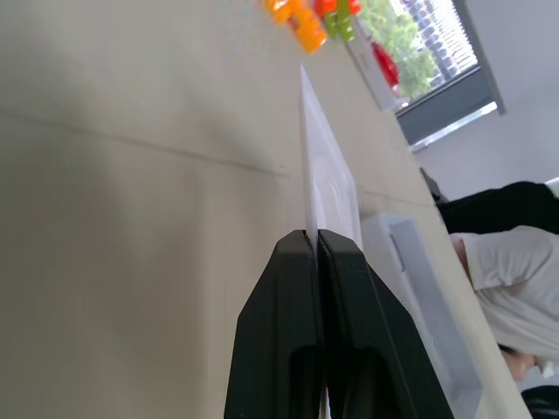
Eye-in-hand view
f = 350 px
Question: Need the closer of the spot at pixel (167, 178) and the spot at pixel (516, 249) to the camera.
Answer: spot at pixel (167, 178)

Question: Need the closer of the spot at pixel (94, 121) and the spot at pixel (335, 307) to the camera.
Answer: spot at pixel (335, 307)

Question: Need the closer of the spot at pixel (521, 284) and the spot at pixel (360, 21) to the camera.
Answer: spot at pixel (360, 21)

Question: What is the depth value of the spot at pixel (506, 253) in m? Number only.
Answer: 0.954

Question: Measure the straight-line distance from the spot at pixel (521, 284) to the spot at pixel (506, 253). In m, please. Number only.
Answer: 0.094

